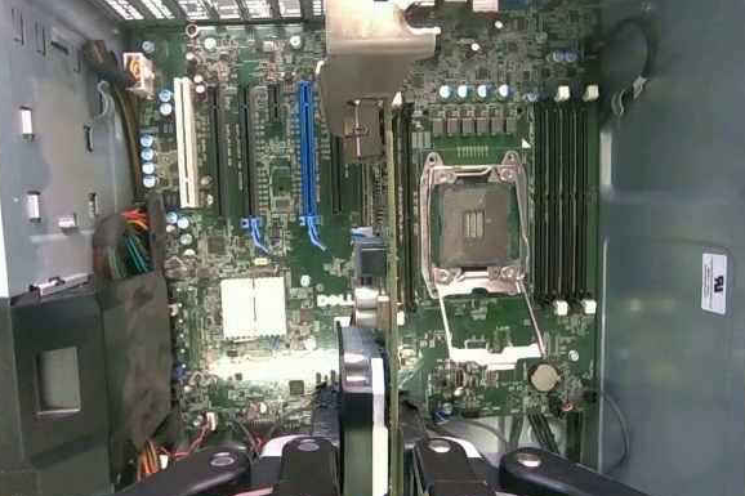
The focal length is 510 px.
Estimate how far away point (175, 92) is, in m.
0.333
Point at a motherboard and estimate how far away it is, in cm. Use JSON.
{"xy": [268, 206], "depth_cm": 35.6}
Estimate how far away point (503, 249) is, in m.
0.362
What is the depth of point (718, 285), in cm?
25.1
